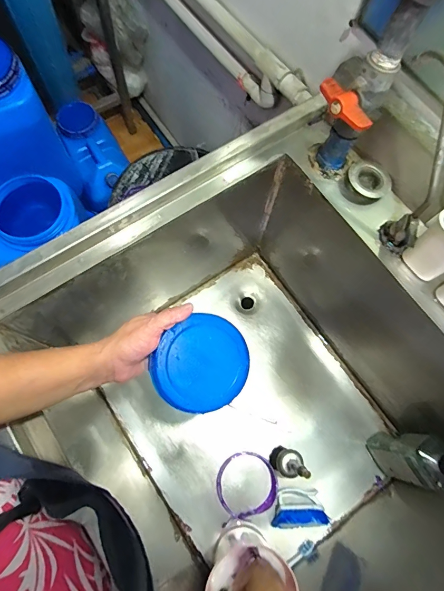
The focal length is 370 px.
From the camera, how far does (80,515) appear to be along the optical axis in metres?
0.293

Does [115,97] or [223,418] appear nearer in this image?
[223,418]

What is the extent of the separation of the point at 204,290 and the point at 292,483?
0.500m

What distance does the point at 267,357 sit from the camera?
90.4cm

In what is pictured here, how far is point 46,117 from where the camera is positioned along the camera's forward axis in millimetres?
775

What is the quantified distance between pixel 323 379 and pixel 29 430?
2.137ft

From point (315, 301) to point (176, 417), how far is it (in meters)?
0.482

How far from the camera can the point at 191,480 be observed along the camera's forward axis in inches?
32.38

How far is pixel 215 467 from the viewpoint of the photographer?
0.831 metres

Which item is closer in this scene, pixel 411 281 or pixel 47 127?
pixel 411 281

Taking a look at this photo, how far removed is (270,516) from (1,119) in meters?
0.986

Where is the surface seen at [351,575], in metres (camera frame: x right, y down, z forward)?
(0.271, 0.585, 0.766)

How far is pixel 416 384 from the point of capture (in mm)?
864

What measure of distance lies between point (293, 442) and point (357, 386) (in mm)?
204

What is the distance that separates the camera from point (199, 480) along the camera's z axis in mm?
824

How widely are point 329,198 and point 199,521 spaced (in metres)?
0.715

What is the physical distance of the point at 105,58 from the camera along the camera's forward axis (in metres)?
1.474

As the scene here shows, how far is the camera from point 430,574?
2.263 feet

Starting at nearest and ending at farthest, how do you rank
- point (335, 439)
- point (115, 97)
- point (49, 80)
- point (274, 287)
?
1. point (335, 439)
2. point (274, 287)
3. point (49, 80)
4. point (115, 97)

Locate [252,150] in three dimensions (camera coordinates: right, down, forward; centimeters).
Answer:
(5.1, -23.9, 60.6)

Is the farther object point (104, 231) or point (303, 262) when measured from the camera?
point (303, 262)

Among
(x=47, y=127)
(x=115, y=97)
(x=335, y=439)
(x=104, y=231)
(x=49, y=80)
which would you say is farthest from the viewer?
(x=115, y=97)

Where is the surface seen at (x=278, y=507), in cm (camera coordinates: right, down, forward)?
(12.0, 45.1, 78.1)
